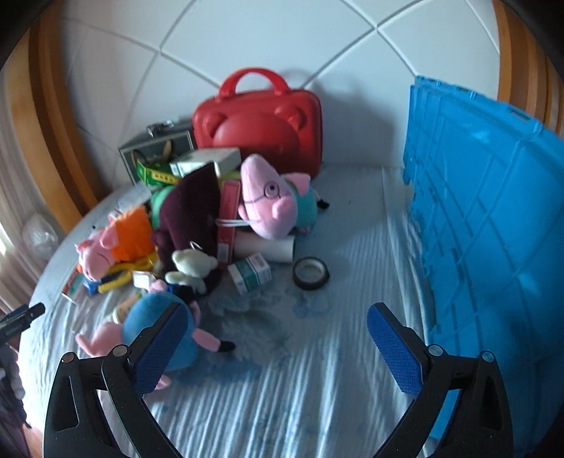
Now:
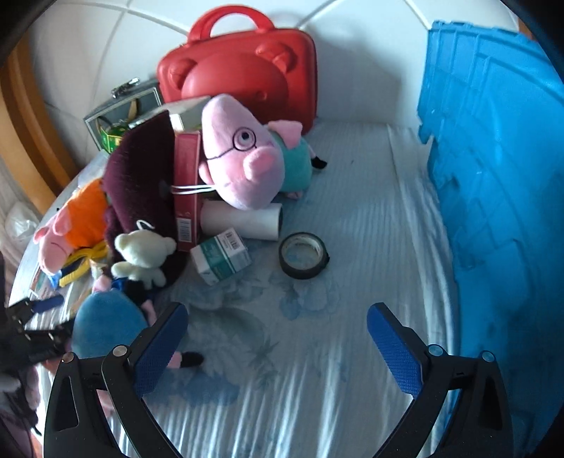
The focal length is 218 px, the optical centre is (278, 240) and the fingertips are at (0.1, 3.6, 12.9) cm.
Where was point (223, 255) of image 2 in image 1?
[253, 270]
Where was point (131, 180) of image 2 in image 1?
[187, 212]
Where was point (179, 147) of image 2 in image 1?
[224, 191]
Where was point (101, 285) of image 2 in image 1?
[159, 287]
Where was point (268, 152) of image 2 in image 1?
[288, 200]
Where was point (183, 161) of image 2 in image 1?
[227, 202]
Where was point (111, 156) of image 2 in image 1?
[171, 191]
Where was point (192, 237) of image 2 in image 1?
[228, 258]
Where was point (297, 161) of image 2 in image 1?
[306, 204]
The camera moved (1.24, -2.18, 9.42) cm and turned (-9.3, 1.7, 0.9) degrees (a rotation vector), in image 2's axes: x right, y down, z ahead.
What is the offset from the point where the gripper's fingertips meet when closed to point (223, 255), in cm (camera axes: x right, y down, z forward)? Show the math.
In image 1: (253, 270)
Lens distortion: small
Corrected for the turn = (253, 270) rotated by (9.3, -1.7, -0.9) degrees = (247, 235)
Disparity in x = 247 - 223 = 24 px
Pixels from centre = 247 - 278 = -31 px
Depth = (focal length * move right - pixels from centre * move ahead) / disparity = (218 * 1.24 - (-31) * 9.42) / 24 = (270.32 - (-292.02)) / 24 = 562.34 / 24 = 23.4 cm
Right of the camera = (x - centre x) * depth / focal length = (223 - 278) * 23.4 / 218 = -5.9 cm
Down from the camera = (y - centre y) * depth / focal length = (255 - 240) * 23.4 / 218 = 1.6 cm
From the fingertips = (right, down, depth) - fingertips = (-5.9, 1.6, 23.4) - (0.1, 3.6, 12.9) = (-6.0, -2.0, 10.5) cm
Between the fingers? no
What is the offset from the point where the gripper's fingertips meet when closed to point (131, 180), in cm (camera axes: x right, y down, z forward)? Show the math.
In image 1: (187, 212)
Lens distortion: too large to triangulate
Estimated depth ~ 18.0 cm
Right of the camera ~ -15.0 cm
Down from the camera ~ -6.2 cm
From the fingertips = (right, down, depth) - fingertips = (-15.0, -6.2, 18.0) - (0.1, 3.6, 12.9) = (-15.1, -9.8, 5.1) cm
Between the fingers? no
